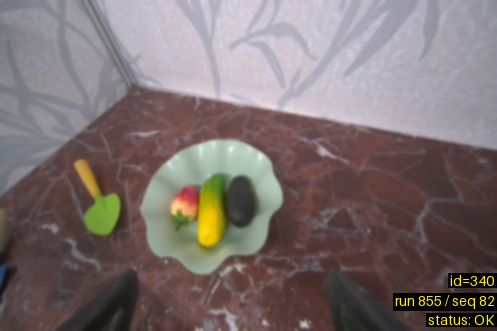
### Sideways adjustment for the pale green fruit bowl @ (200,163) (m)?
0.055m left

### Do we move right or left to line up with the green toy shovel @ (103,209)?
left

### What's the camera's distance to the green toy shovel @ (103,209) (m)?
0.392m

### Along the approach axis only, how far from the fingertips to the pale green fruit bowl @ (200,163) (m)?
0.290m

